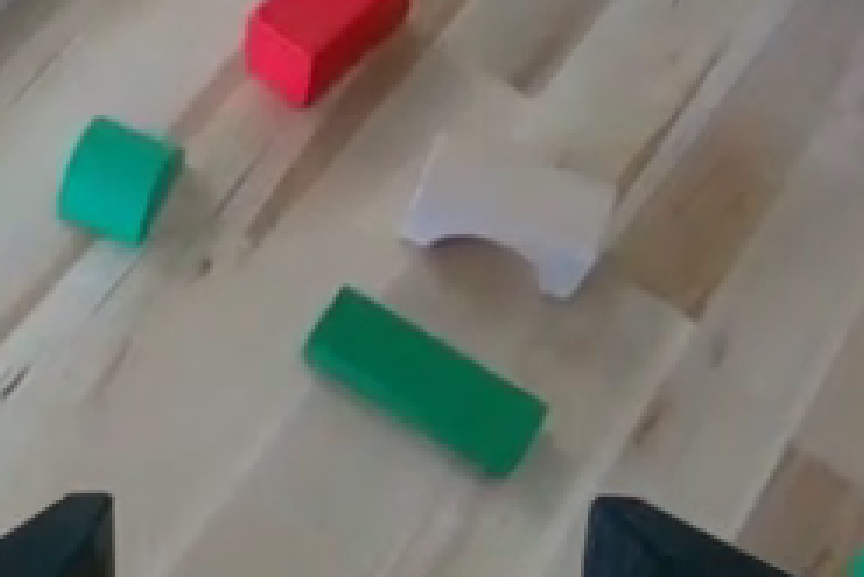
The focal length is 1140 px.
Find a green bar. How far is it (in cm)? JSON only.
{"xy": [418, 375], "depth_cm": 35.6}
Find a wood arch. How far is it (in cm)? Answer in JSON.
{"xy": [501, 215], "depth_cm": 36.2}
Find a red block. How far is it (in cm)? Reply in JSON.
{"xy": [330, 5], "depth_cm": 39.1}
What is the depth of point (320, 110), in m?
0.409
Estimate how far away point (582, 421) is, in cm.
36.8
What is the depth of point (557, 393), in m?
0.372
